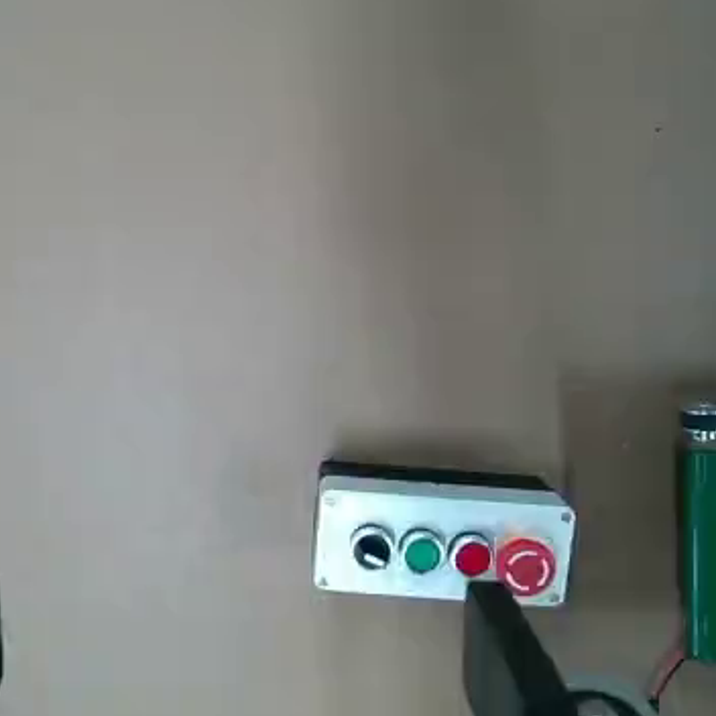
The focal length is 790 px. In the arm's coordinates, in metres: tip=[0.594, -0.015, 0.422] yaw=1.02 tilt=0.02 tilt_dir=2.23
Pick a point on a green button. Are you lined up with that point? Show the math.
Green button: pixel (424, 554)
Spot straight below the gripper: (274, 342)
Offset right in the image ≈ 0.099 m
Offset up in the image ≈ -0.132 m
Image right, in the arm's axes = (cos(yaw), sin(yaw)) = (cos(1.02), sin(1.02)) = (0.523, 0.852)
Image up, in the arm's axes = (-sin(yaw), cos(yaw)) = (-0.852, 0.523)
Move = offset right × image right + offset up × image up = 0.099 × (0.523, 0.852) + (-0.132) × (-0.852, 0.523) = (0.164, 0.015) m
Target = tip + move = (0.594, -0.015) + (0.164, 0.015) = (0.758, 0.000) m
Distance to move = √(0.164² + 0.015²) = 0.165 m
Lined up (within 0.02 m)? 0.165 ≥ 0.02, so no
